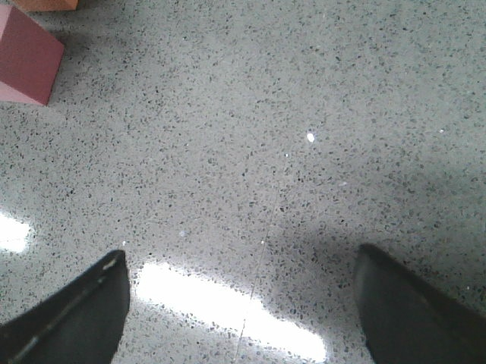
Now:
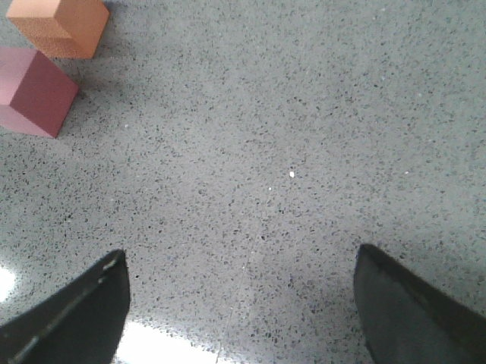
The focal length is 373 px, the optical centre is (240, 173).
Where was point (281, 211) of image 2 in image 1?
[300, 179]
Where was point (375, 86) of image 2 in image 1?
[404, 29]
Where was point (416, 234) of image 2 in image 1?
[452, 201]
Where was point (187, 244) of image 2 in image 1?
[200, 219]
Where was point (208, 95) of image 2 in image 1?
[211, 49]
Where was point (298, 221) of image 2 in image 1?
[319, 190]
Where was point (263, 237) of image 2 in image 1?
[281, 209]
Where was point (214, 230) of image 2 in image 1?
[228, 203]
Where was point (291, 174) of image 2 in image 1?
[310, 138]
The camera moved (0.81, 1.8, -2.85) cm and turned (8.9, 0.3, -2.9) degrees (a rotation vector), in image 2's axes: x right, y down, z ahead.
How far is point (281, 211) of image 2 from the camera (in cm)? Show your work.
Match in image 1: (300, 179)
Lens distortion: small
Without the rotation = (300, 179) rotated by (-8.9, -0.3, 2.9) degrees = (297, 241)
Parallax in y = 241 - 211 = 30 px
Pixels from centre = 241 - 173 = 68 px
Depth = (focal length * move down - pixels from centre * move ahead) / parallax = (373 * 1.8 - 68 * (-2.85)) / 30 = (671.4 - (-193.8)) / 30 = 865.2 / 30 = 28.8 cm
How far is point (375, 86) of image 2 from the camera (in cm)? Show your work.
Match in image 1: (404, 29)
Lens distortion: small
Without the rotation = (404, 29) rotated by (-8.9, -0.3, 2.9) degrees = (400, 100)
Parallax in x = 400 - 375 = 25 px
Pixels from centre = 400 - 240 = 160 px
Depth = (focal length * move right - pixels from centre * move ahead) / parallax = (373 * 0.81 - 160 * (-2.85)) / 25 = (302.13 - (-456)) / 25 = 758.13 / 25 = 30.3 cm
